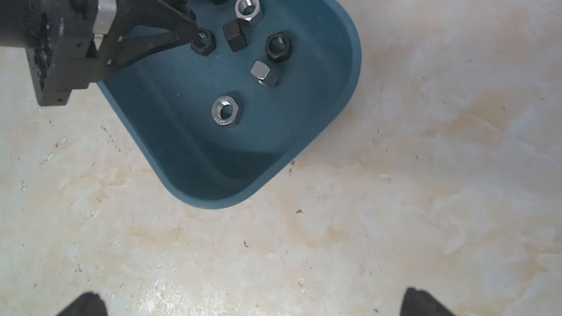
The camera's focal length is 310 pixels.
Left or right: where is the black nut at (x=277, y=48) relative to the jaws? Right.
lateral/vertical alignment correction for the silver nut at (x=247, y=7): Left: 0.9 cm, up: 4.6 cm.
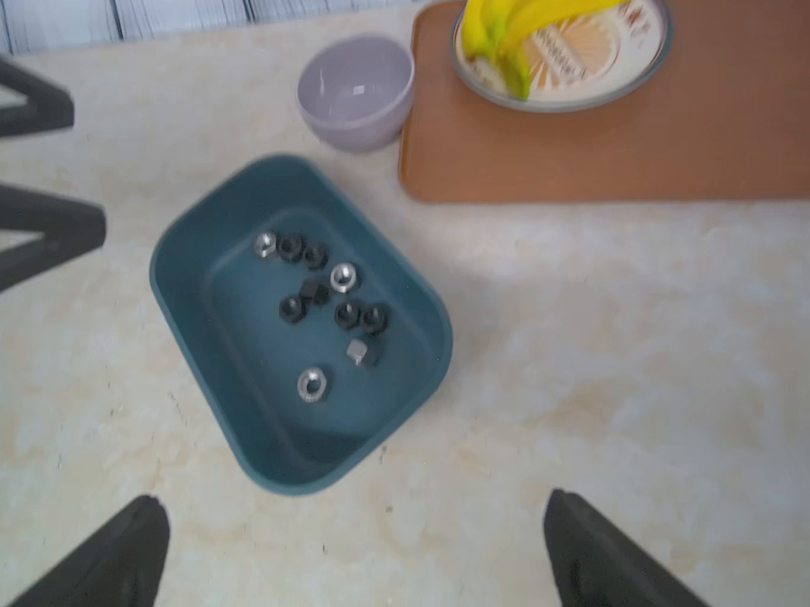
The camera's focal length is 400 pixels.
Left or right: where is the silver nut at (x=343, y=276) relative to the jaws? Left.
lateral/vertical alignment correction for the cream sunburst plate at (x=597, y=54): Right: 22.1 cm, up: 9.3 cm.
